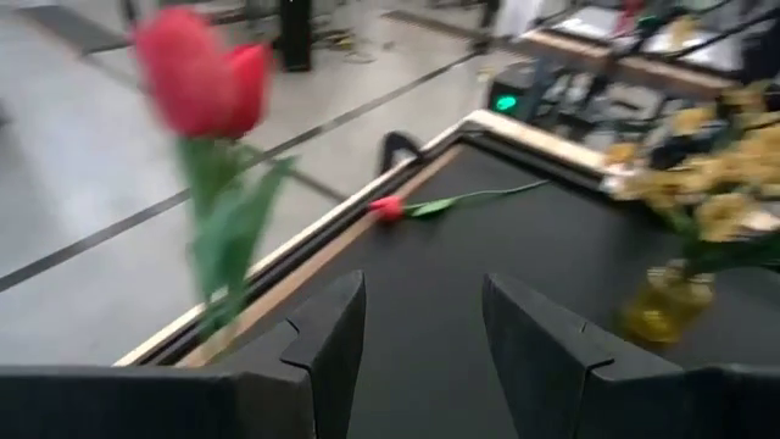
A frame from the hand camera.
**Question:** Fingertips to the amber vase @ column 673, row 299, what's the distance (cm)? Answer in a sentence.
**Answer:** Distance is 44.6 centimeters.

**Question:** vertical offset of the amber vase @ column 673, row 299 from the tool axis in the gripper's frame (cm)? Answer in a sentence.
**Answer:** It's 17.2 centimeters down in the gripper's frame.

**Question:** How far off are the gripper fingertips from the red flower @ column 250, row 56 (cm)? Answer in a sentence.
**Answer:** It's 14.6 centimeters.

